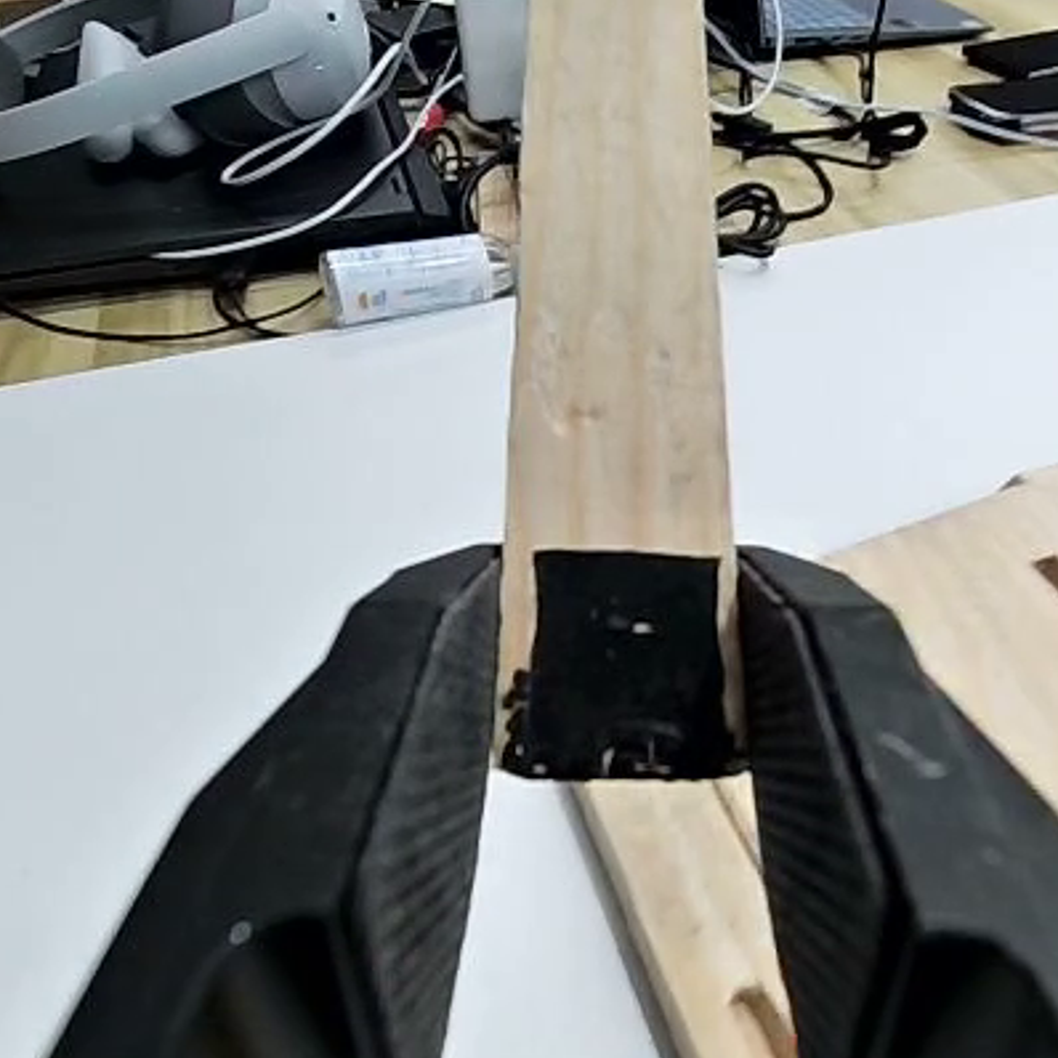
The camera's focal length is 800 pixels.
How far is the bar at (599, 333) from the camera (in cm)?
11.0
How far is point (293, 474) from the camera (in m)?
0.353
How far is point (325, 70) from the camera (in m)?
0.489
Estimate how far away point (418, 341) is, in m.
0.418
